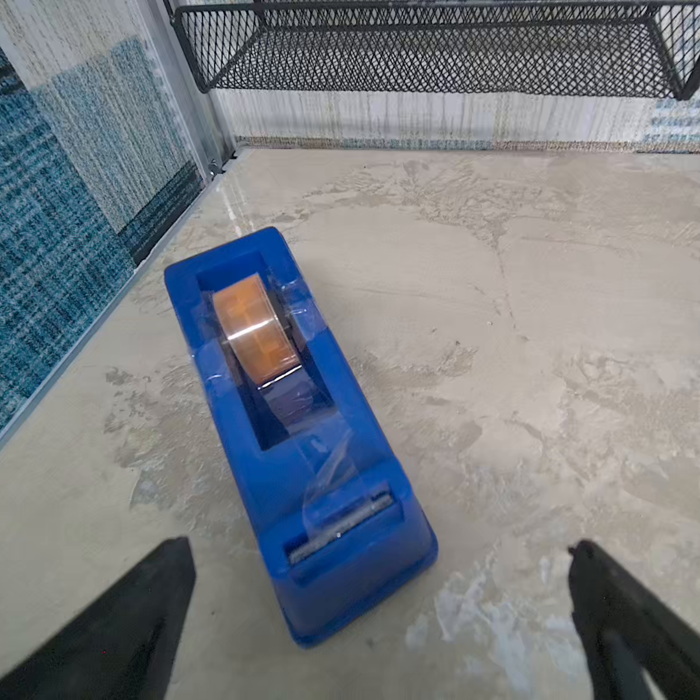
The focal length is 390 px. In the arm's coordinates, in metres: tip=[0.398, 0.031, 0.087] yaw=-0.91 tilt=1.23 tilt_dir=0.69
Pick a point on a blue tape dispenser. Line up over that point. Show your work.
Blue tape dispenser: pixel (300, 423)
Going straight down, the gripper lands at: (396, 623)
Gap right in the image: about -0.032 m
Gap up in the image: about 0.049 m
Image right, in the arm's axes = (cos(yaw), sin(yaw)) = (cos(-0.91), sin(-0.91)) = (0.614, -0.790)
Image up, in the arm's axes = (-sin(yaw), cos(yaw)) = (0.790, 0.614)
Move = gap right * image right + gap up * image up = -0.032 * (0.614, -0.790) + 0.049 * (0.790, 0.614) = (0.019, 0.055) m
Target = tip + move = (0.398, 0.031) + (0.019, 0.055) = (0.417, 0.086) m
Length of the move = sqrt(0.019^2 + 0.055^2) = 0.058 m
Already lined up (within 0.02 m)? 0.058 >= 0.02, so no
